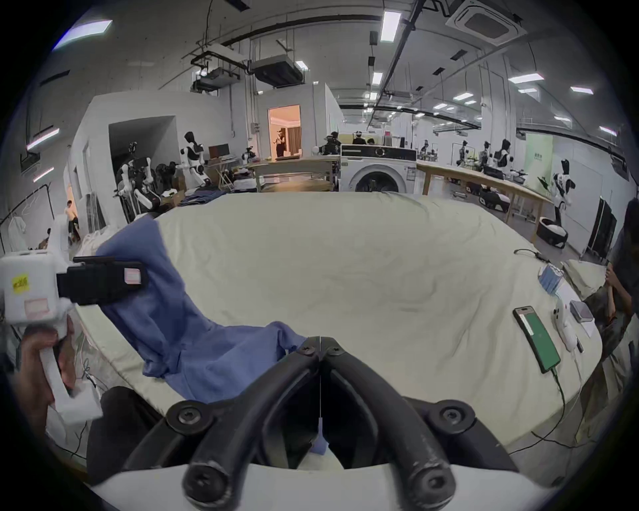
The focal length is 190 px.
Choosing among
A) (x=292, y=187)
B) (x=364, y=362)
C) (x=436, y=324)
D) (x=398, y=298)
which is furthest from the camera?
(x=292, y=187)

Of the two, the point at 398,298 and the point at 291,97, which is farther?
the point at 291,97

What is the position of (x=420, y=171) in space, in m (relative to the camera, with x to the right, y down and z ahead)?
(0.814, -0.674, 1.285)

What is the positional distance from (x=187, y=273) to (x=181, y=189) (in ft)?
16.29

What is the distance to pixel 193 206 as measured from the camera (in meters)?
0.95

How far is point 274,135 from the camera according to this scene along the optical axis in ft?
18.59

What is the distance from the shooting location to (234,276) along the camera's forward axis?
1.294 feet

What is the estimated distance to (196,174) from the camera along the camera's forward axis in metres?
3.06

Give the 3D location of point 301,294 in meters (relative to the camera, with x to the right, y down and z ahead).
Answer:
(-0.034, 0.072, 0.344)

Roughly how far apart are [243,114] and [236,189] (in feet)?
10.32

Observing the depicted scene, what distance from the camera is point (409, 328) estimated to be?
0.869ft

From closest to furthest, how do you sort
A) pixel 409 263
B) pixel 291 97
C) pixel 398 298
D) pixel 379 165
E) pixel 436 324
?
1. pixel 436 324
2. pixel 398 298
3. pixel 409 263
4. pixel 379 165
5. pixel 291 97

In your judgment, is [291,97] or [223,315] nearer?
[223,315]

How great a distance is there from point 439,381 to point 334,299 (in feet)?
0.72

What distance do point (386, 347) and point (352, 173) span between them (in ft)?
4.46

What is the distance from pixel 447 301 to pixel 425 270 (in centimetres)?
10.0

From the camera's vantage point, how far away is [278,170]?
5.136 ft

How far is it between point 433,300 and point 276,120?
718.1cm

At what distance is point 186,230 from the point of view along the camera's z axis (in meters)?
0.64

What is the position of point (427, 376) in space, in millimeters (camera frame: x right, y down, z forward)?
(144, 161, 193)

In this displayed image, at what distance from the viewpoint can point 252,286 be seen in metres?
0.36

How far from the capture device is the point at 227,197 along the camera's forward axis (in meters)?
1.08

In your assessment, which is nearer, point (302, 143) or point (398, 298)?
point (398, 298)
